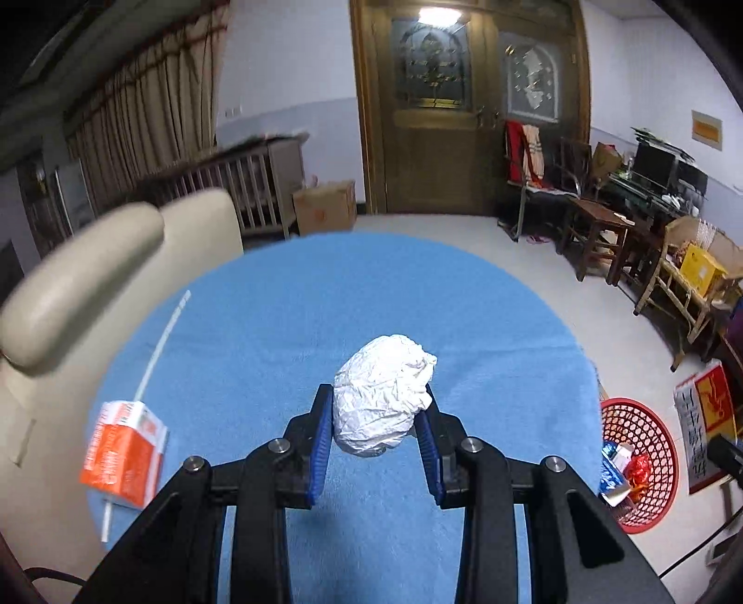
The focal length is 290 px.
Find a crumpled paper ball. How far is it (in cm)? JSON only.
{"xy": [384, 395], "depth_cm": 10.3}
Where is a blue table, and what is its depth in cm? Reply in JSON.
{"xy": [278, 325], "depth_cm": 46.4}
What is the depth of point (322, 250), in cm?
66.9
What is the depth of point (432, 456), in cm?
7.9
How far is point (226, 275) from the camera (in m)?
0.628
